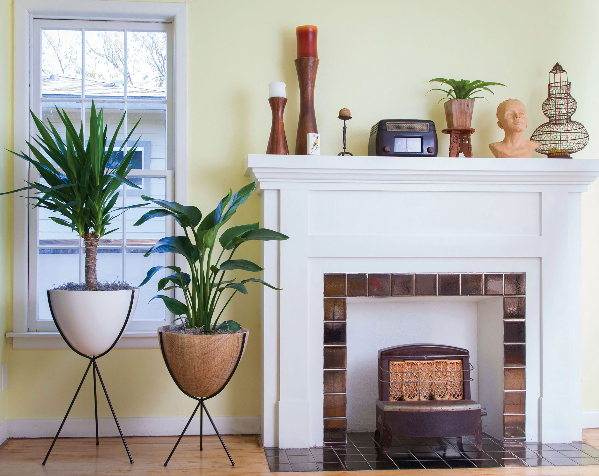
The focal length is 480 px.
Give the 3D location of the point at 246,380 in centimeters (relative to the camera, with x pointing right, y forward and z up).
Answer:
(-31, 275, -82)

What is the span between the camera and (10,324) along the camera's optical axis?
2.65 m

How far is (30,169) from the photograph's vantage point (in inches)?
106

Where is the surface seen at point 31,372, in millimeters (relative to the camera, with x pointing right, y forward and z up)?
(-1495, 2662, -750)

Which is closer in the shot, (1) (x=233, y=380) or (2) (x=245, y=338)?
(2) (x=245, y=338)

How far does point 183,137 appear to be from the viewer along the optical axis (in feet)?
8.93

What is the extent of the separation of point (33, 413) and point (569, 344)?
2987 mm

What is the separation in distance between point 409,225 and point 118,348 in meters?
1.76

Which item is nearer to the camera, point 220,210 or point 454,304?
point 220,210

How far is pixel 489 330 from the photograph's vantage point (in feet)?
8.95

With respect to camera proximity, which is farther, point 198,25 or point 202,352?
point 198,25

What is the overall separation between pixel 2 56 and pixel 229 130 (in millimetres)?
1261

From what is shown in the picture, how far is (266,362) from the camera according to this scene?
8.18 ft

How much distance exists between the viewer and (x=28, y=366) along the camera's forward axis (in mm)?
2660

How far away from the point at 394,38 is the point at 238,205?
4.82 feet

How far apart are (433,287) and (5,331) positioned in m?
2.35

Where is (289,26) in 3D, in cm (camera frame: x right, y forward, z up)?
(-6, 279, 123)

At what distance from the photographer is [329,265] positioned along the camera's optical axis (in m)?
2.53

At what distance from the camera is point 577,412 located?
2.61 m

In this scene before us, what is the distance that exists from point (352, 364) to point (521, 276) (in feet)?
3.48

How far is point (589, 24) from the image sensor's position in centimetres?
296
